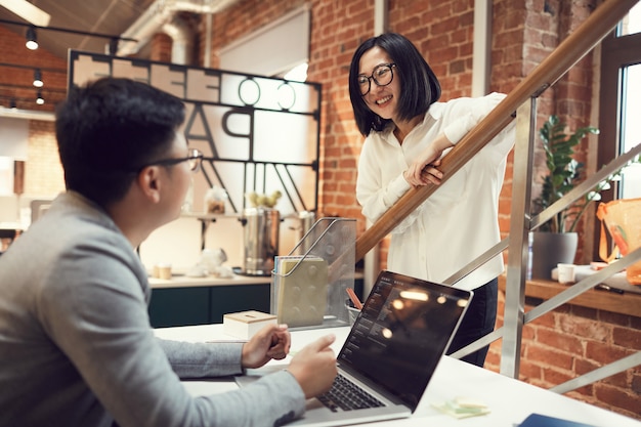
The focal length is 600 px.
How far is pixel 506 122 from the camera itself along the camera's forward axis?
1.52 meters

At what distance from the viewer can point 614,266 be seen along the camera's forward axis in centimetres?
125

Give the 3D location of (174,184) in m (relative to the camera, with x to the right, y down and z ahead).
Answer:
(-0.22, -0.04, 0.92)

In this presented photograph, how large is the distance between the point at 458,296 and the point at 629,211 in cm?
166

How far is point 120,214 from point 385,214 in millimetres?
1049

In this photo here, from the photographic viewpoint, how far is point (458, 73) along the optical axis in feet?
10.5

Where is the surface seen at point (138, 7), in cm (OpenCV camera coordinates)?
(-200, -227, 662)

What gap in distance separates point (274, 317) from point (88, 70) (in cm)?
261

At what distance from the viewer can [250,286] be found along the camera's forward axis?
11.7ft

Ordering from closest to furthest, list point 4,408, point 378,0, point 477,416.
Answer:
point 4,408, point 477,416, point 378,0

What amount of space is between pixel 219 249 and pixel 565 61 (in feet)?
8.97

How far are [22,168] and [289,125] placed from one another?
8003mm

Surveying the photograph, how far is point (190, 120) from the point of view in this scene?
3953mm

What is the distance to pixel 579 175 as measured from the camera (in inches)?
115

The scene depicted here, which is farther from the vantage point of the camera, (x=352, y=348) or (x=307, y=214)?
(x=307, y=214)

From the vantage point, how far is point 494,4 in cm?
302

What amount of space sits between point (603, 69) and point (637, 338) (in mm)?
1380

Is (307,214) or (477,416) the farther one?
(307,214)

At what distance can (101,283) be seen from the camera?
2.51ft

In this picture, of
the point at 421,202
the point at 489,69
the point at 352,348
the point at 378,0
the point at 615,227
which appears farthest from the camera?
the point at 378,0

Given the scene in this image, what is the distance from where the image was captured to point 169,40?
7.20 meters

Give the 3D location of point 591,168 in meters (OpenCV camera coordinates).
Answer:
(1.39, -0.23, 3.07)
